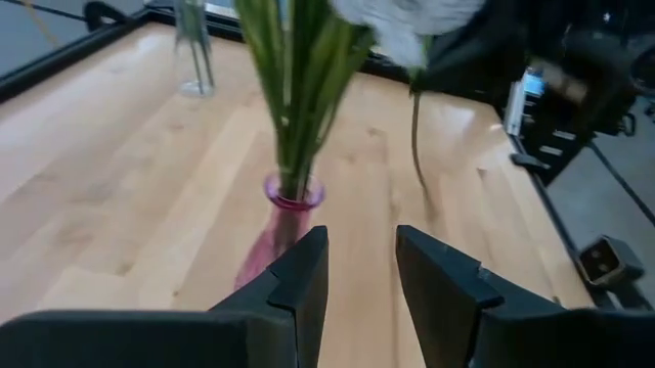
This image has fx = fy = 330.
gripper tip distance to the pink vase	10.8 cm
